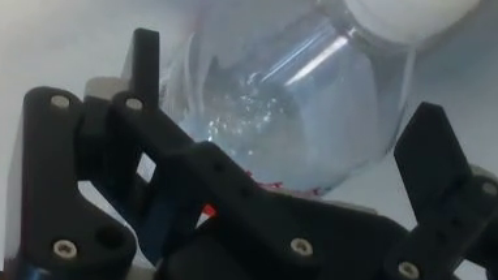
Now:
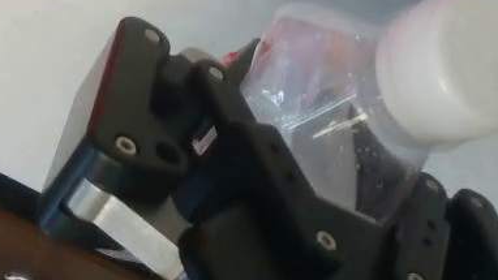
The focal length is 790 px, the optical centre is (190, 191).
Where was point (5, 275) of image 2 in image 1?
out of view
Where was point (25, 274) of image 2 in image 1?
out of view
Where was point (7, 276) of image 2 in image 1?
out of view
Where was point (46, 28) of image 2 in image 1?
out of view
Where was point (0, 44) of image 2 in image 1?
out of view
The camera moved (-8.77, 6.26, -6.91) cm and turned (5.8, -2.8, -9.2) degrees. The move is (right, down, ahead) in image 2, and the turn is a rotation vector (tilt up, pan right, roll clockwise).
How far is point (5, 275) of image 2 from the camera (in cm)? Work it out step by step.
In image 1: out of view, so can't triangulate
Depth: about 106.9 cm
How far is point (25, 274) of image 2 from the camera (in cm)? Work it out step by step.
In image 1: out of view, so can't triangulate
Depth: about 103.7 cm
